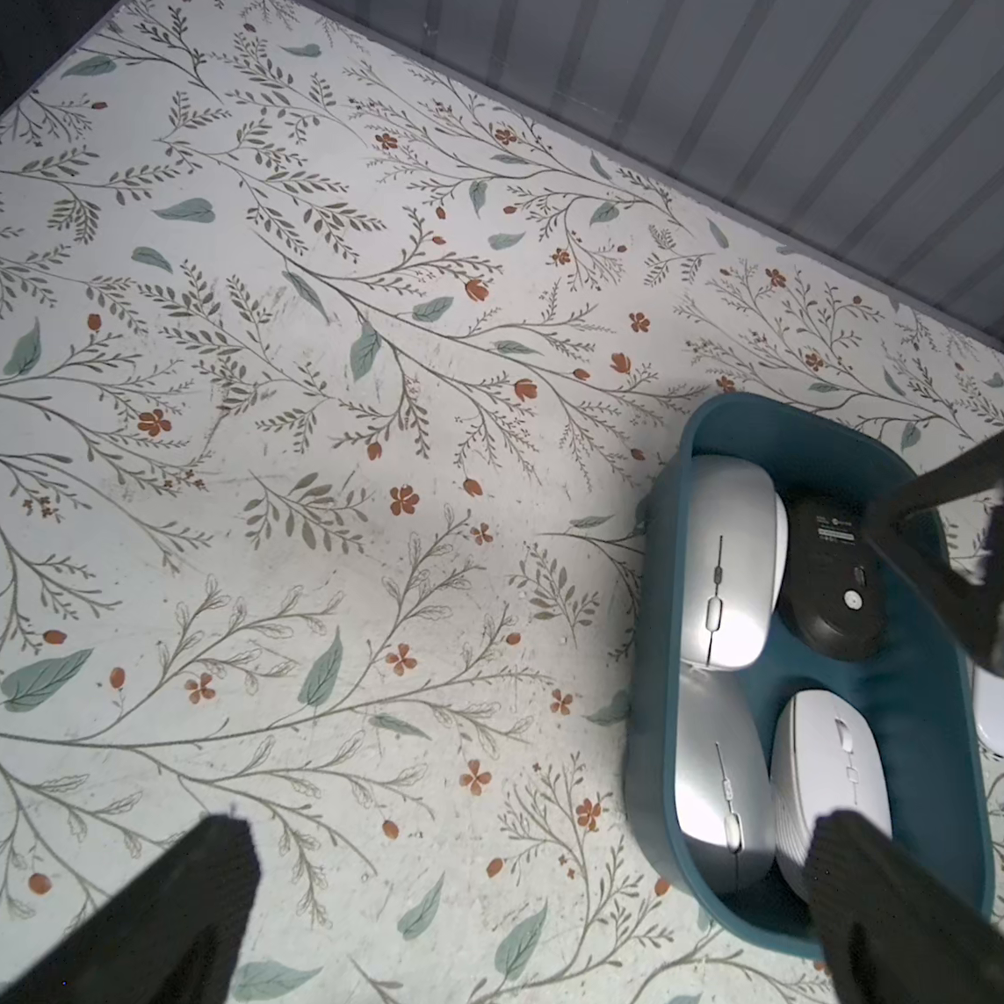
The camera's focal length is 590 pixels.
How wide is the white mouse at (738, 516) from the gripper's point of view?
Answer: ~5.1 cm.
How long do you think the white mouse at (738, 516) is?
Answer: ~10.5 cm.
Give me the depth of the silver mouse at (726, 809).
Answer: ~27.8 cm.
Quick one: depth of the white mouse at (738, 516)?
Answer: ~30.7 cm.
